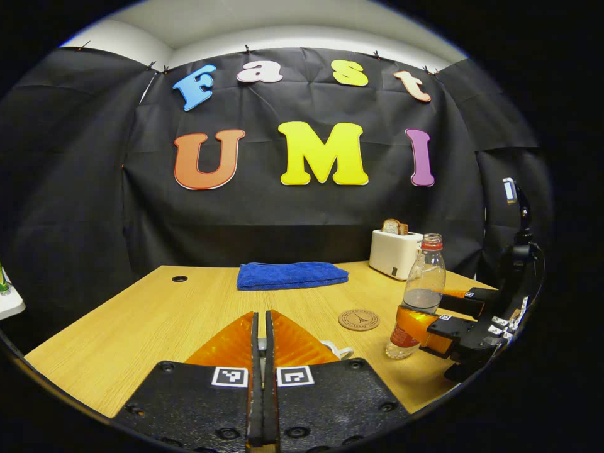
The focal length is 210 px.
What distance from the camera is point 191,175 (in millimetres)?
660

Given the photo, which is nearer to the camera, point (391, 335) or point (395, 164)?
point (391, 335)

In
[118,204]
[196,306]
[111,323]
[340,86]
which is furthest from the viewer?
[340,86]

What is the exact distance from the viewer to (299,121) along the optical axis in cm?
69.6

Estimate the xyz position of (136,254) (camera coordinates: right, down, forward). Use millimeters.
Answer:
(-682, 134, 621)

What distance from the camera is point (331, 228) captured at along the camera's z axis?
72.0cm

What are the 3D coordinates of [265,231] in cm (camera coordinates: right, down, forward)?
(-12.7, 1.9, 69.8)

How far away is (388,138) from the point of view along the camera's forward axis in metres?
0.716

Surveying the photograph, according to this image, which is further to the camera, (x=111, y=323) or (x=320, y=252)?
(x=320, y=252)

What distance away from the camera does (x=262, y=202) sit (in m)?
0.694

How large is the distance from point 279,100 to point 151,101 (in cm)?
65.7

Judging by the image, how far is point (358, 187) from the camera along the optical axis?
2.359ft

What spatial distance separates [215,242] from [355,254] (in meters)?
0.533

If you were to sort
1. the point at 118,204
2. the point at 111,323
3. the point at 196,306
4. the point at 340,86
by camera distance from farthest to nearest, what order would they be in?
the point at 340,86 → the point at 118,204 → the point at 196,306 → the point at 111,323

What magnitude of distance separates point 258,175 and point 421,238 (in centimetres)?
59.8

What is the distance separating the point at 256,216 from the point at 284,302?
36.6cm

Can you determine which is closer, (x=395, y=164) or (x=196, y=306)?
(x=196, y=306)

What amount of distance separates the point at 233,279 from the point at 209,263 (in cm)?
18.1

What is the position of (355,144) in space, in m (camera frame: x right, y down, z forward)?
(0.220, -0.358, 0.710)

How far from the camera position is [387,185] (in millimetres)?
721

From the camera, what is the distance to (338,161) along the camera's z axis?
2.330 feet

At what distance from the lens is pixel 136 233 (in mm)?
619

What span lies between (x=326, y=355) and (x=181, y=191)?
768 mm
